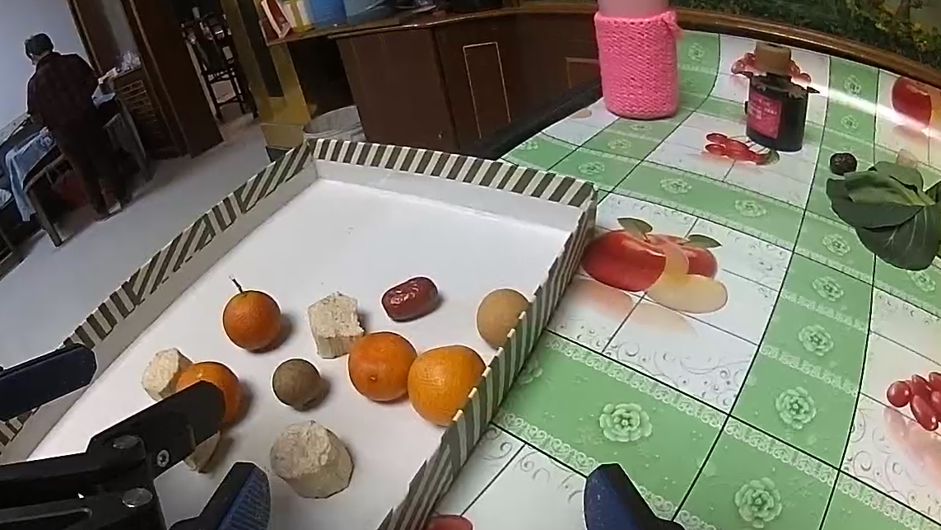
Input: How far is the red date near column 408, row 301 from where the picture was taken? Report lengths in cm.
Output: 25.5 cm
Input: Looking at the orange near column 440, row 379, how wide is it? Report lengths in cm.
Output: 2.5 cm
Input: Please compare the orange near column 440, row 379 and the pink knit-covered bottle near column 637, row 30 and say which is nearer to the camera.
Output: the orange
